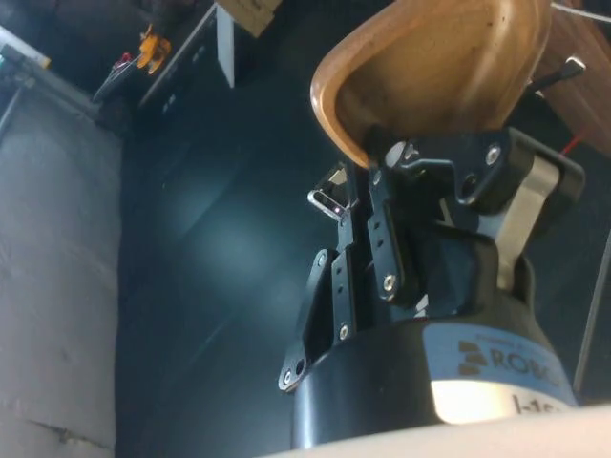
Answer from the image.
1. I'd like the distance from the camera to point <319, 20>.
About 9.6 feet
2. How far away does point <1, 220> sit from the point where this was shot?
About 9.5 feet
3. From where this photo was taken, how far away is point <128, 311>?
About 9.5 feet
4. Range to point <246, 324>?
About 6.7 feet
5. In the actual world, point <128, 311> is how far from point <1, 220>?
About 2.5 feet
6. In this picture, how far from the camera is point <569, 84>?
About 3.3 feet
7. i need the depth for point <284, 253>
About 6.9 feet
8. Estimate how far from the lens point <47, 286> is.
About 8.9 feet
